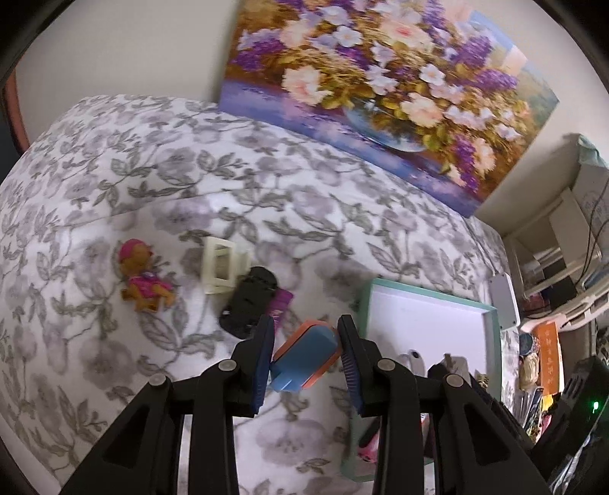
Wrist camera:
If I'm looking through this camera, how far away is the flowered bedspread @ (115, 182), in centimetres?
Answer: 24.2
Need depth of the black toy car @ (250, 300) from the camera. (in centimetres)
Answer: 21.4
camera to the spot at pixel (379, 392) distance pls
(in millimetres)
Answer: 68
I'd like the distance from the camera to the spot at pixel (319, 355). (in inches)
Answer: 4.0
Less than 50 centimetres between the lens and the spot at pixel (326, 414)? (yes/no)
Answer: yes
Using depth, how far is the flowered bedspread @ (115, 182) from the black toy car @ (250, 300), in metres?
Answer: 0.270
